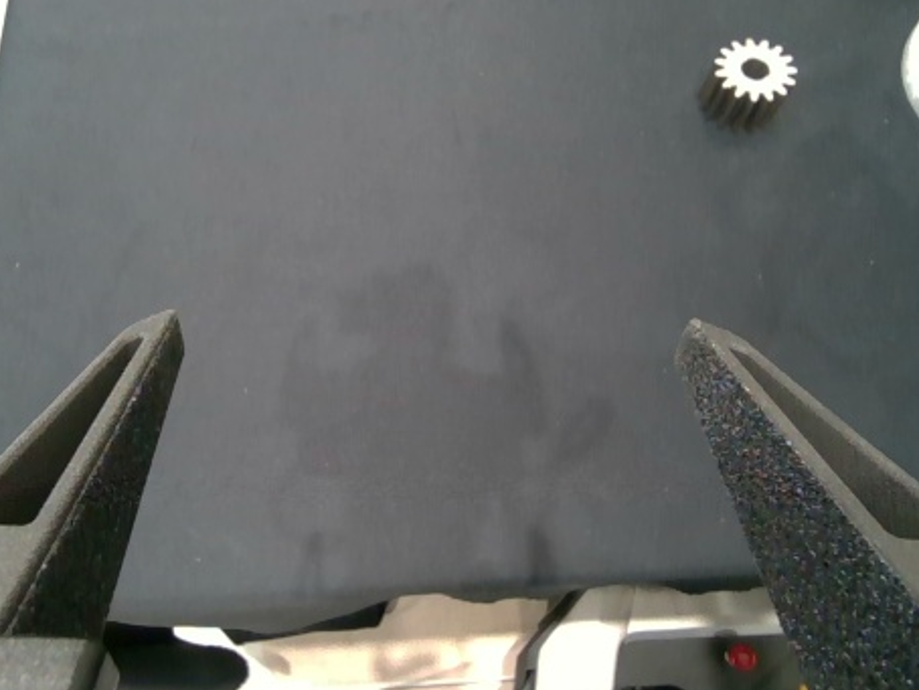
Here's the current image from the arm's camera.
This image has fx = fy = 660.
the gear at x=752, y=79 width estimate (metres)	0.039
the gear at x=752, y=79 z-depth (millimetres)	350
